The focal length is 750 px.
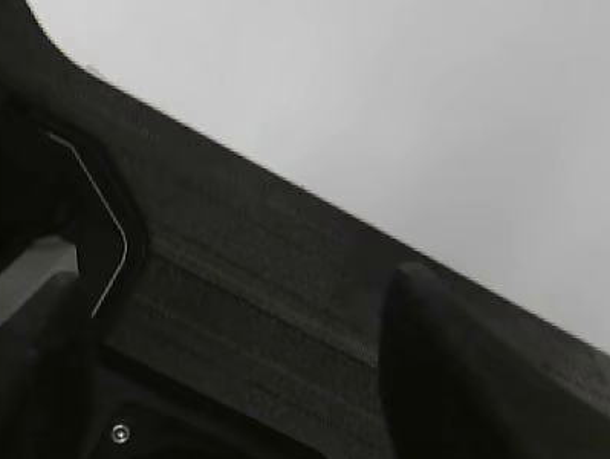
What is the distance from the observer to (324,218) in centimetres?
101.9

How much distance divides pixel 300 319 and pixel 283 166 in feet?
2.53

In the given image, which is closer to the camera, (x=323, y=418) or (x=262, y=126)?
(x=262, y=126)

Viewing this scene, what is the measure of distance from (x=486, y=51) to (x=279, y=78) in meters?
0.08

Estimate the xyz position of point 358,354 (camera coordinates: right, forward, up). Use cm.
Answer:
(7.2, 105.5, -17.0)

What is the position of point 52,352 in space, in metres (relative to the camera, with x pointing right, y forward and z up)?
(-0.032, 0.094, -0.015)

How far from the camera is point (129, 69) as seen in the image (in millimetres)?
265

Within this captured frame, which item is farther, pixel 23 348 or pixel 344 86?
pixel 344 86

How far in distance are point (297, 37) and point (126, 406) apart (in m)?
0.14

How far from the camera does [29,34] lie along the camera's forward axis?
2.952 ft

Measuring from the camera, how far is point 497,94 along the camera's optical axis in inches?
11.23

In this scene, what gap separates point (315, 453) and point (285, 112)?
0.13m

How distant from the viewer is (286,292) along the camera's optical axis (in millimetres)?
1028

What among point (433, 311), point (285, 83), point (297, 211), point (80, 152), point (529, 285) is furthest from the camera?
point (297, 211)

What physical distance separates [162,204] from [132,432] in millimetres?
742

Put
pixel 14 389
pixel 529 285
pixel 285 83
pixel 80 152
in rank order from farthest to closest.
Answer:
pixel 80 152, pixel 529 285, pixel 285 83, pixel 14 389

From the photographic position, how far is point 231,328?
1.02 m

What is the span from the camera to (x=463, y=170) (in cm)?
28.7

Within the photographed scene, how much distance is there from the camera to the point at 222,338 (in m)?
1.02

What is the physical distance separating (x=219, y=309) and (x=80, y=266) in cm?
25.8

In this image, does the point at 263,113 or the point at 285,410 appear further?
the point at 285,410

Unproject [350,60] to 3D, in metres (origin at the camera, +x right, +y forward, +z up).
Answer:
(0.017, 0.276, 0.063)

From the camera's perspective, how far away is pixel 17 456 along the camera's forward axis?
3.26 inches
